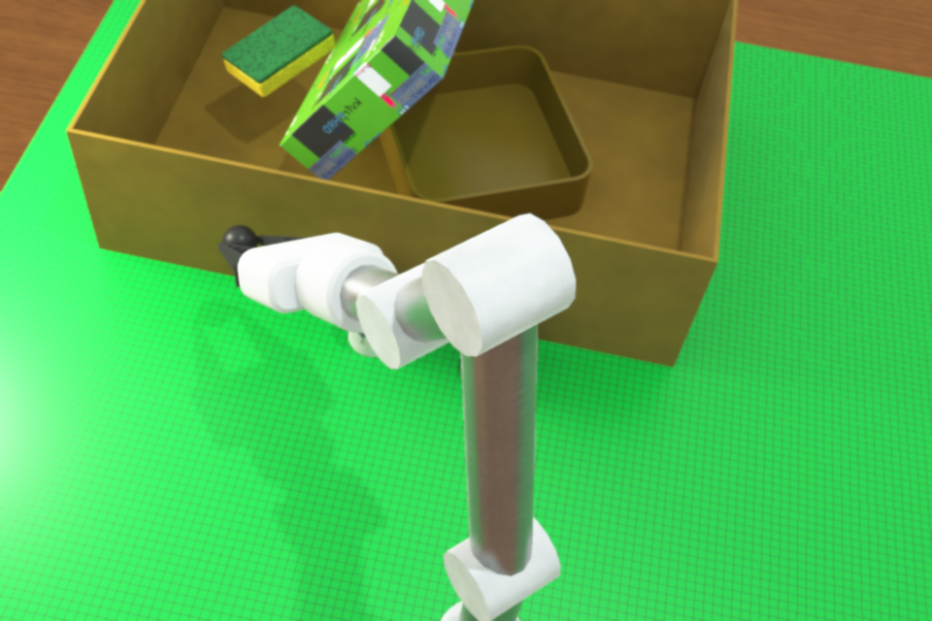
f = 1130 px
**Question:** hey which is further back, the box at x=374, y=78 or the bin at x=492, y=139
**Answer:** the bin

**Question:** Distance of the point at x=331, y=268 relative to the box at x=374, y=78? No need to be exact. Say it as you would aloud.
**Answer:** twenty-six centimetres

**Question:** Pick the nearer of the point at x=185, y=126 and the point at x=184, y=434.
**Answer:** the point at x=184, y=434

